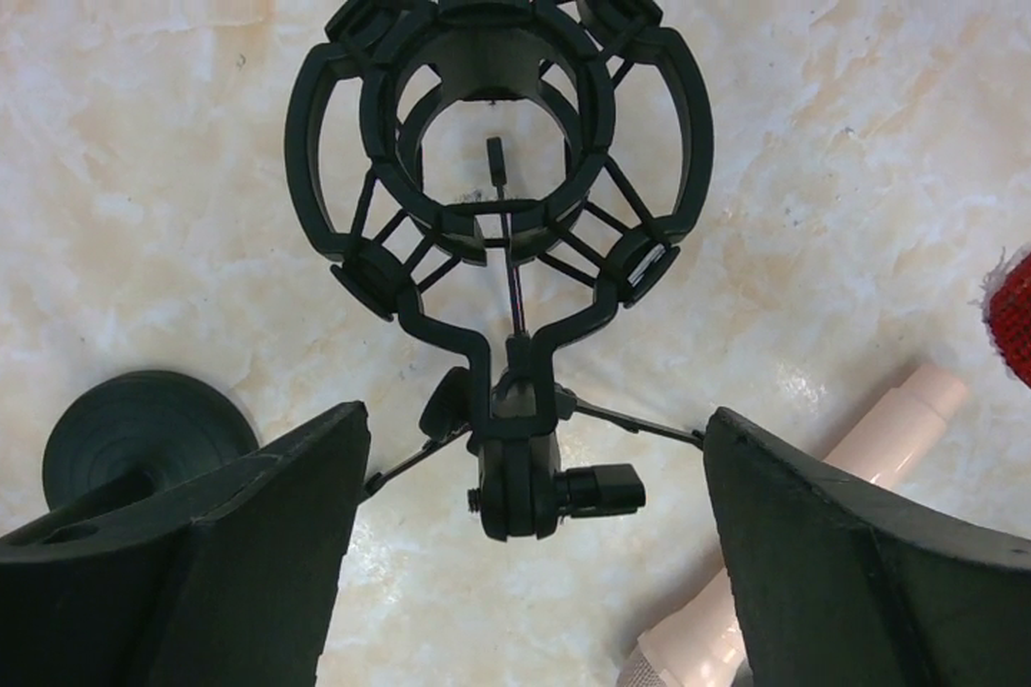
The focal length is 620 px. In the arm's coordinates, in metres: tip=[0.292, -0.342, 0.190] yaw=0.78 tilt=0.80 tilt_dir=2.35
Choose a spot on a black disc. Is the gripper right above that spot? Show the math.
Black disc: pixel (155, 422)
Where the gripper would land: (529, 423)
Offset right in the picture: about -0.188 m
Offset up in the picture: about -0.032 m
Picture right, in the arm's axes = (cos(yaw), sin(yaw)) = (cos(0.78), sin(0.78)) = (0.711, 0.703)
Picture up, in the arm's axes = (-sin(yaw), cos(yaw)) = (-0.703, 0.711)
Move = offset right * picture right + offset up * picture up = -0.188 * (0.711, 0.703) + (-0.032) * (-0.703, 0.711) = (-0.111, -0.155) m
New position = tip + move = (0.292, -0.342) + (-0.111, -0.155) = (0.181, -0.497) m
Distance to move = sqrt((-0.111)^2 + (-0.155)^2) = 0.191 m
Lined up (within 0.02 m)? 0.191 >= 0.02, so no
